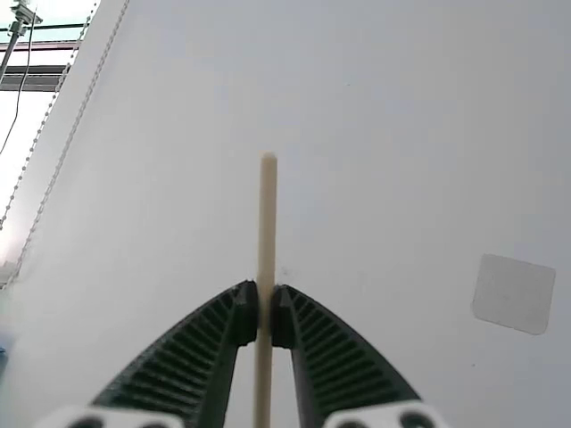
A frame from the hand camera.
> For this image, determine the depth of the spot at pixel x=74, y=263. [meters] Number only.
0.450
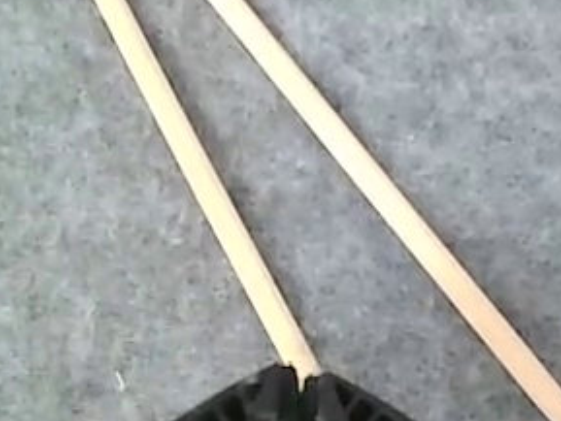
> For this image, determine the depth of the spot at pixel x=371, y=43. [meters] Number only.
0.173
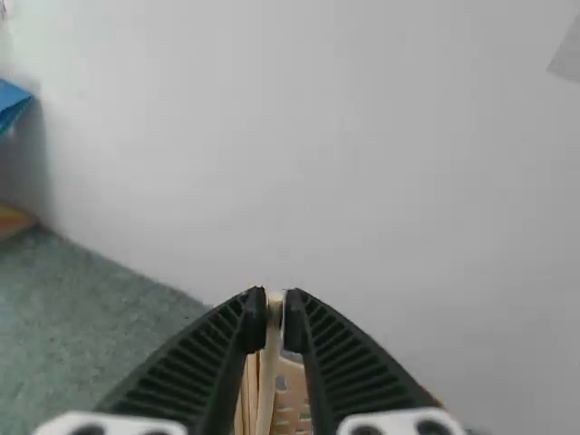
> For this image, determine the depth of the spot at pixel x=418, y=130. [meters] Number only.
0.312
